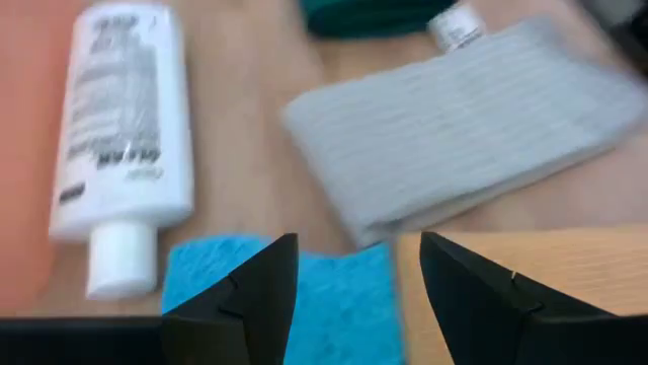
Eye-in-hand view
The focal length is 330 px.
In the photo, does the paper tag need to be moved right or left to come in line with the stationary gripper?
(A) right
(B) left
=> B
To bring the paper tag to the blue sponge, is the motion to the right or to the left in the image?
(A) right
(B) left
=> B
Can you say whether moving the gripper left would take it away from the white bottle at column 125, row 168?
(A) Yes
(B) No
=> B
To bring the paper tag over to the blue sponge, does the robot need to move it down or up in the image?
(A) down
(B) up
=> A
Hey, the place where the blue sponge at column 345, row 330 is: how would the green cloth at column 338, row 18 have to move to get there, in the camera's left/right, up/down and forward/back?
(A) 0.1 cm to the right, 18.8 cm up, 7.8 cm back
(B) 0.1 cm to the right, 18.8 cm down, 7.8 cm back
=> B
To get to the paper tag, which way along the depth axis does the blue sponge move, closer to the camera or farther from it?
(A) closer
(B) farther
=> B
To get to the white bottle, what vertical direction in the photo does the blue sponge need to move in?
(A) up
(B) down
=> A
